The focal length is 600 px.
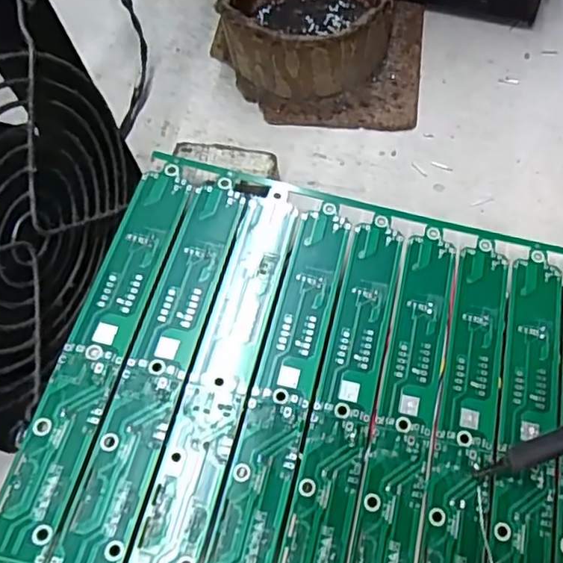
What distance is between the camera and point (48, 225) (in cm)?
21.1

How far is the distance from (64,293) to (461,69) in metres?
0.216

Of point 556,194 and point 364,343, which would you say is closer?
point 364,343

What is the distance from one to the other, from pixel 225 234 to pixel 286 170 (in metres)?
0.062

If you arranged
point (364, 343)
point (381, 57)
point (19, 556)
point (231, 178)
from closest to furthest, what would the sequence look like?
point (19, 556), point (364, 343), point (231, 178), point (381, 57)

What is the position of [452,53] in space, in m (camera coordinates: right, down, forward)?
(0.091, -0.122, 0.301)

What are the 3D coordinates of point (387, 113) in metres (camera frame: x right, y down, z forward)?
(0.052, -0.083, 0.284)

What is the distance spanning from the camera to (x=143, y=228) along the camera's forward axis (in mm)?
233

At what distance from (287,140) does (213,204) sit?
0.068 metres

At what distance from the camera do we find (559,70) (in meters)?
0.288

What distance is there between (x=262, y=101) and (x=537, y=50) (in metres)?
0.148

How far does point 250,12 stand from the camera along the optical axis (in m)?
0.320

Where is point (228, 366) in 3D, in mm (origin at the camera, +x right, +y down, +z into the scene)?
(-18, 29, 213)

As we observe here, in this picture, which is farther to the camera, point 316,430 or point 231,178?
point 231,178

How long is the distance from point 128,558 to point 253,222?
4.66 inches

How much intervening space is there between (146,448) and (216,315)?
0.049 m

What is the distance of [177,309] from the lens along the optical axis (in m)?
0.221

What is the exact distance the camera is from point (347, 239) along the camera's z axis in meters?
0.234

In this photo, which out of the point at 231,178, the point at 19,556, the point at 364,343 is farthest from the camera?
the point at 231,178

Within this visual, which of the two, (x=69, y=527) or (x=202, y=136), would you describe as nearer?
(x=69, y=527)

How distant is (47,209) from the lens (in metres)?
0.209

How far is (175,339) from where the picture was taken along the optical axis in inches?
8.54

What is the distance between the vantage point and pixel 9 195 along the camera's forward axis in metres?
0.191
